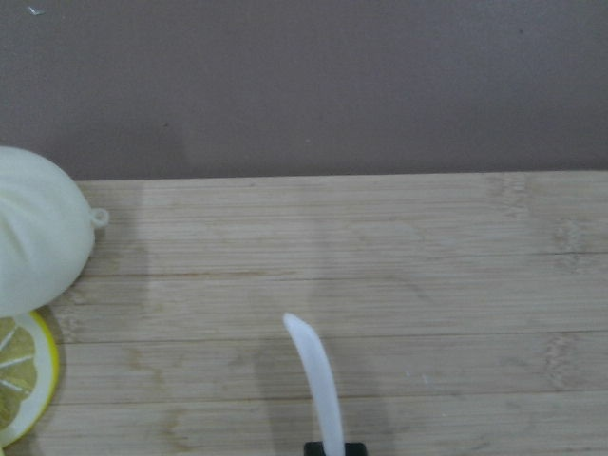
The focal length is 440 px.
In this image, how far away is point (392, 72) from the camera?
19.8 cm

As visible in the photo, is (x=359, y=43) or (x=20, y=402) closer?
(x=20, y=402)

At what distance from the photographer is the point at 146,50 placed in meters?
0.196

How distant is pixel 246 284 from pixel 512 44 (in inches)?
6.32

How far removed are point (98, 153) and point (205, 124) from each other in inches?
1.87

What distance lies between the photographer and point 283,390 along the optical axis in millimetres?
167

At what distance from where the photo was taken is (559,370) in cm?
17.0

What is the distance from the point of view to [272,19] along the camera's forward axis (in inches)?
7.84

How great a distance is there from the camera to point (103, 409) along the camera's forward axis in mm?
165

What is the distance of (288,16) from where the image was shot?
0.654 feet

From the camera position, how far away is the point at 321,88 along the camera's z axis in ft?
0.643

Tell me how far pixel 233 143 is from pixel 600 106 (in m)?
0.166

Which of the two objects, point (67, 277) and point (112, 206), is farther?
point (112, 206)

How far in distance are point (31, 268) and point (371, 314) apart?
0.119 metres

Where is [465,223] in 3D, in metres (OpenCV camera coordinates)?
(0.064, -0.003, 0.176)

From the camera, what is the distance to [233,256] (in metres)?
0.172

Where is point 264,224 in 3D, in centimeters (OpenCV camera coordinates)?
(-1.6, -0.2, 17.4)

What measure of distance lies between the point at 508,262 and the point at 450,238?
2.5cm

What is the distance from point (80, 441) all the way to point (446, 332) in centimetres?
14.4

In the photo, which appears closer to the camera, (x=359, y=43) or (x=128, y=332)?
(x=128, y=332)

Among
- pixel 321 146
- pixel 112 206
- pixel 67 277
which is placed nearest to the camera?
pixel 67 277

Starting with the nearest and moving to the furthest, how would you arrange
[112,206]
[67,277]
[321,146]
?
1. [67,277]
2. [112,206]
3. [321,146]

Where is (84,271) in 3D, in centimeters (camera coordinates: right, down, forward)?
(-8.5, 1.6, 17.0)
